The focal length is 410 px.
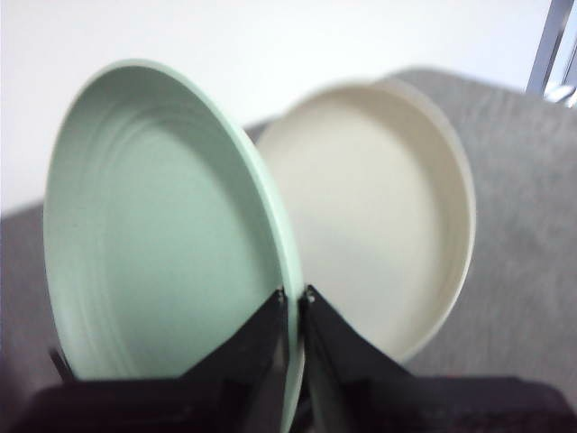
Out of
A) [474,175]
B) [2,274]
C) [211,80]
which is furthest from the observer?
[211,80]

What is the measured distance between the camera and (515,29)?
3.977 feet

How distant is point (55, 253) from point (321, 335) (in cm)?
19.0

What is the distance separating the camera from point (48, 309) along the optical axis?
0.388m

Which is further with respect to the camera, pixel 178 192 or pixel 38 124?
pixel 38 124

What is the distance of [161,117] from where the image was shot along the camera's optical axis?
0.179 m

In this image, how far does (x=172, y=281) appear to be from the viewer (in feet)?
0.629

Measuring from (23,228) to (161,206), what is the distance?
1.307ft

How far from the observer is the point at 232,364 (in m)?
0.084

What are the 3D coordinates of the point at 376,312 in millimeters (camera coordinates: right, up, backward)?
(59, -69, -296)

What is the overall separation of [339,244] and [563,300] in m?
0.216

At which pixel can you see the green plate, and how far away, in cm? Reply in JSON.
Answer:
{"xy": [162, 244], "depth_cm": 19.5}

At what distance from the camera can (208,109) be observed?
152mm

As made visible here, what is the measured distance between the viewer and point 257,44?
635mm

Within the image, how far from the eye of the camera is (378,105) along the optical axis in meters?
0.307

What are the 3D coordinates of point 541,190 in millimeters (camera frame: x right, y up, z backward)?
(307, 33, -514)

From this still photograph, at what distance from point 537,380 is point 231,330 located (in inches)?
10.39

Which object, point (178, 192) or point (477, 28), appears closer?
point (178, 192)
